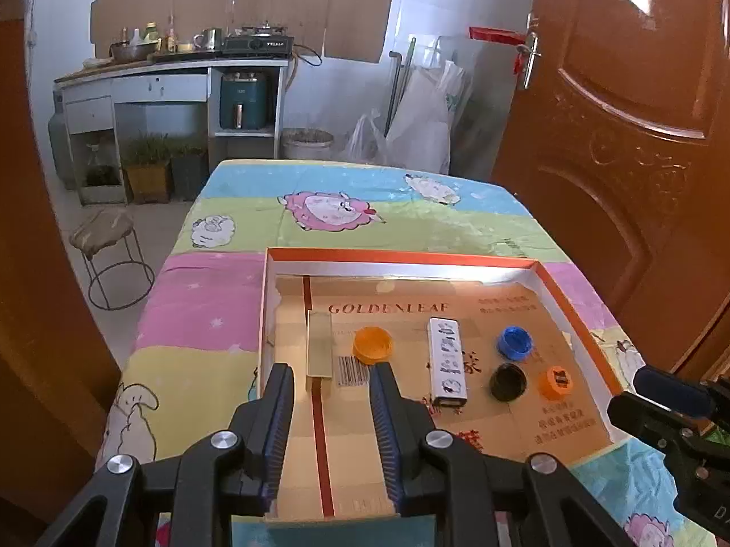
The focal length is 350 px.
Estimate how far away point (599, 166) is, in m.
0.584
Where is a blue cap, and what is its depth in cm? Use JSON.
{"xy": [515, 343], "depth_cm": 27.2}
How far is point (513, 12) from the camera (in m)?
1.463
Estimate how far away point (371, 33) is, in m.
1.601
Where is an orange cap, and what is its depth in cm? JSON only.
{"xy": [373, 346], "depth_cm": 25.7}
